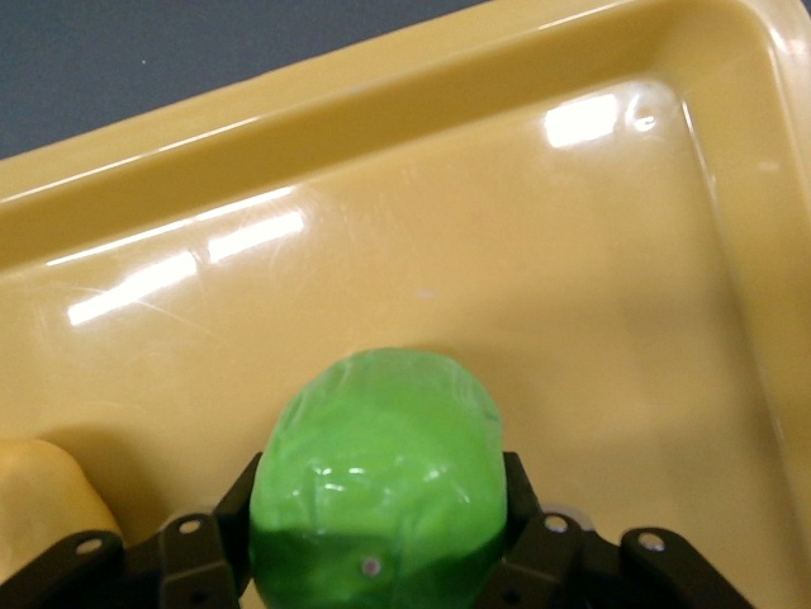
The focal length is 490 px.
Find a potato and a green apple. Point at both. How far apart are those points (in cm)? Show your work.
Potato: at (38, 501), depth ≈ 14.1 cm
Green apple: at (379, 482), depth ≈ 11.6 cm
Offset in the image plane ≈ 10.2 cm
Depth offset = 14.1 − 11.6 = 2.5 cm
Straight-line distance = √(offset in the image plane² + depth offset²) = √(10.2² + 2.5²) = 10.5 cm
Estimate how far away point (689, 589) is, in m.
0.089
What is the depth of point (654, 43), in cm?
15.6
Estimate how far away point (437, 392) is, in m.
0.137
